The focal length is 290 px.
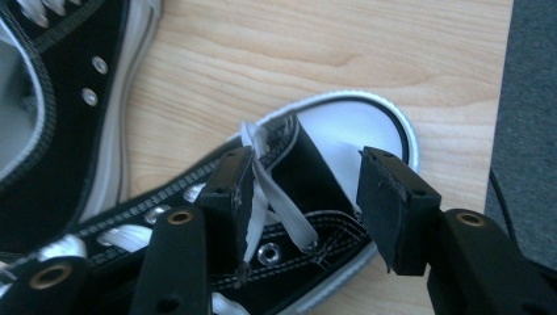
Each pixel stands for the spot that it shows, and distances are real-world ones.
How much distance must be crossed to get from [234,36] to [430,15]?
142mm

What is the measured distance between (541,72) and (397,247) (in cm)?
113.6

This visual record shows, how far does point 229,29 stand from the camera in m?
0.212

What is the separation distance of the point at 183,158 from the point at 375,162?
0.417 ft

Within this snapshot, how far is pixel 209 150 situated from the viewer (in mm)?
182

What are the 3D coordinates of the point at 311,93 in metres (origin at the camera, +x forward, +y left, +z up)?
(0.190, -0.023, 0.042)

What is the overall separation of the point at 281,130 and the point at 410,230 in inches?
4.25

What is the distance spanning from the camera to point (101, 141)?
0.170 metres

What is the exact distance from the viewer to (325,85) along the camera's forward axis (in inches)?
7.54

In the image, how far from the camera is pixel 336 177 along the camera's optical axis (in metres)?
0.169

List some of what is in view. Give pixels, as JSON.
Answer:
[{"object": "white lace", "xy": [269, 197]}]

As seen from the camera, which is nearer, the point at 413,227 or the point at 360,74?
the point at 413,227

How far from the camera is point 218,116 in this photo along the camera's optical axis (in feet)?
0.622

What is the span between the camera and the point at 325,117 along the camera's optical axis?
18.3 centimetres

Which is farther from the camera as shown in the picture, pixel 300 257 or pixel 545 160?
pixel 545 160

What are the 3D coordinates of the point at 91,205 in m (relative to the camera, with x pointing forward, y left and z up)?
(0.156, 0.103, -0.027)

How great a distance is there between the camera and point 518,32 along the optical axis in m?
0.910

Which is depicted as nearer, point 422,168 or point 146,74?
point 422,168
